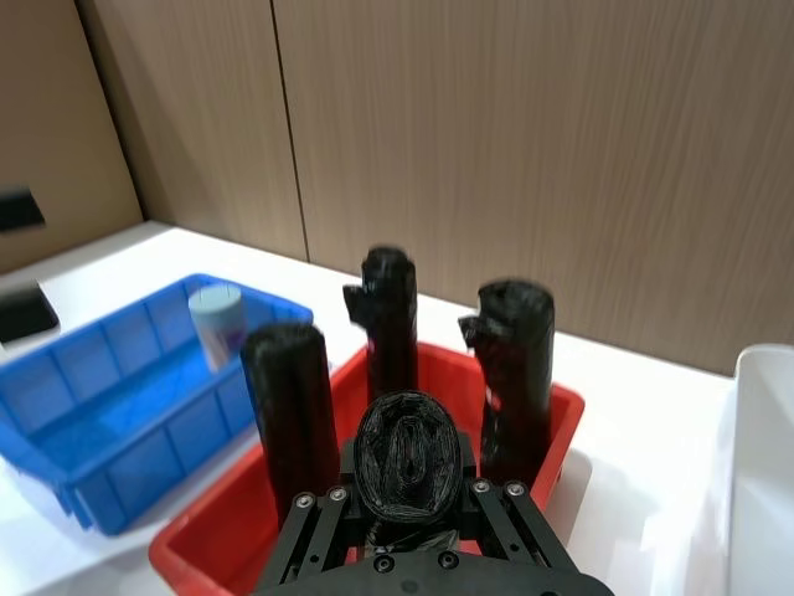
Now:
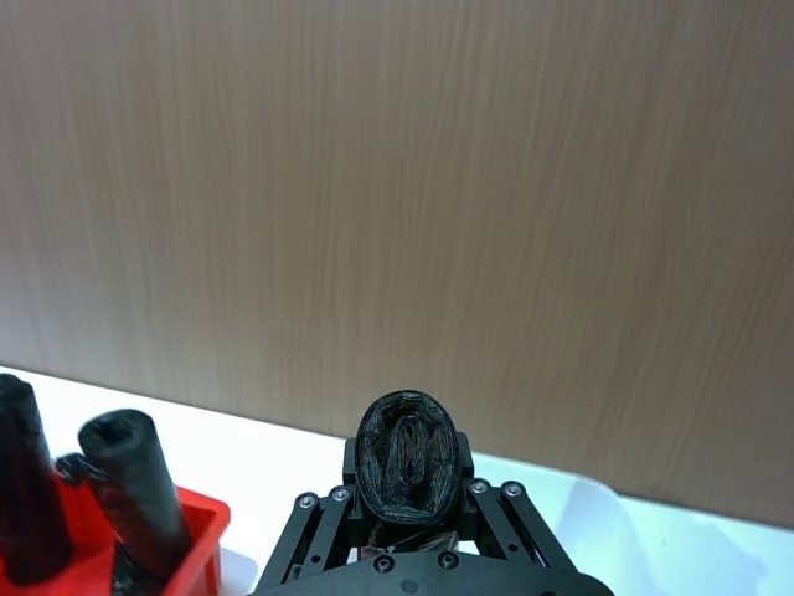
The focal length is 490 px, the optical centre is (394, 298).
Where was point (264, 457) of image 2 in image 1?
[568, 369]
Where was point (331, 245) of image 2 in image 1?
[679, 138]
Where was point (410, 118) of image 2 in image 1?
out of view
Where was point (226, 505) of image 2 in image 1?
[581, 399]
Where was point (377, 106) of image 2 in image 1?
out of view
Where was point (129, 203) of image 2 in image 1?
[450, 108]
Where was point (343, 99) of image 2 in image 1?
out of view
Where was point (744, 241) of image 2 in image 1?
out of view
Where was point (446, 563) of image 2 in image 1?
on the gripper
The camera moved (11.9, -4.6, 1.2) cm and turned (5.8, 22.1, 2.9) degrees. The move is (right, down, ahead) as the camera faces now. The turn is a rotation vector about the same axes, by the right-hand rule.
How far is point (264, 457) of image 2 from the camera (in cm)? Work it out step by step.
Match in image 1: (568, 369)
Lens distortion: small
With the camera's turn undone = (568, 369) rotated by (-5.8, -22.1, -2.9) degrees = (378, 411)
Shift in x = 378 - 264 = 114 px
Pixels from centre = 378 - 394 = -16 px
Depth = (focal length · move right - pixels from centre · move ahead) / shift = (490 · 11.9 - (-16) · 1.2) / 114 = (5831 - (-19.2)) / 114 = 5850.2 / 114 = 51.3 cm
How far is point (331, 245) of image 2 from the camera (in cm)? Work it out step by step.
Match in image 1: (679, 138)
Lens distortion: small
With the camera's turn undone = (679, 138) rotated by (-5.8, -22.1, -2.9) degrees = (454, 200)
Shift in x = 454 - 331 = 123 px
Pixels from centre = 454 - 394 = 60 px
Depth = (focal length · move right - pixels from centre · move ahead) / shift = (490 · 11.9 - 60 · 1.2) / 123 = (5831 - 72) / 123 = 5759 / 123 = 46.8 cm
